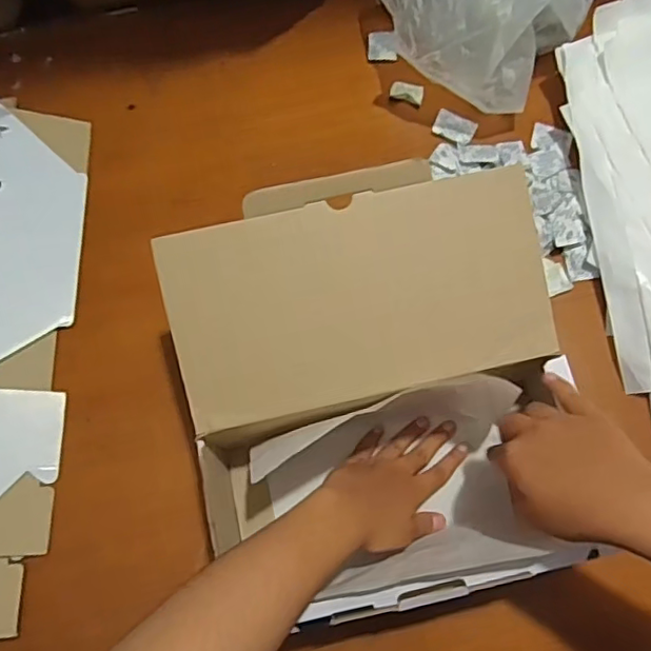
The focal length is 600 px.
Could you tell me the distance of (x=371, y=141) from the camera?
24.65 inches

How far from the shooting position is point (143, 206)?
616mm

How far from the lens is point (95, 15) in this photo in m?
0.680

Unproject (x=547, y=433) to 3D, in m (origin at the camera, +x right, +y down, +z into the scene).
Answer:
(0.143, 0.070, 0.376)

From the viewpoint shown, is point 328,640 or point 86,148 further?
point 86,148

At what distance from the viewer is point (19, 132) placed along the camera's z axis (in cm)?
60.5

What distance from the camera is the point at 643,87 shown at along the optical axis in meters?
0.584

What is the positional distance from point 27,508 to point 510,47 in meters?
0.590

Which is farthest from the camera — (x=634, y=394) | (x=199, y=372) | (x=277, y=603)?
(x=634, y=394)

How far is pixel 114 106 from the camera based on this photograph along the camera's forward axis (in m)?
0.639

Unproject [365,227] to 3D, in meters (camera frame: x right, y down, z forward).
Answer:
(0.030, -0.072, 0.449)

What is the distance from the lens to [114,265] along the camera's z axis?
595mm

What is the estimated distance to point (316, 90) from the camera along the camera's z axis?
654 millimetres

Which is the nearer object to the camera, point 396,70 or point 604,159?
point 604,159

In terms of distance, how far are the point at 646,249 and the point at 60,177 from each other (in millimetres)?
557

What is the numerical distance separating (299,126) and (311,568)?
1.486 feet

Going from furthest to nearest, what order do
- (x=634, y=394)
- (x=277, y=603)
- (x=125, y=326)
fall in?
1. (x=125, y=326)
2. (x=634, y=394)
3. (x=277, y=603)

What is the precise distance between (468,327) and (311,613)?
23.5 cm

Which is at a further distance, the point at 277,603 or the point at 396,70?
the point at 396,70

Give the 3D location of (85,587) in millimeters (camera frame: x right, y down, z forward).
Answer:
(-208, 228, 516)

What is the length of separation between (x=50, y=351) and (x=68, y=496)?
13.4 cm

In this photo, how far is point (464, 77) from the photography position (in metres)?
0.571

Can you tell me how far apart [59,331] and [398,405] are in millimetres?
321
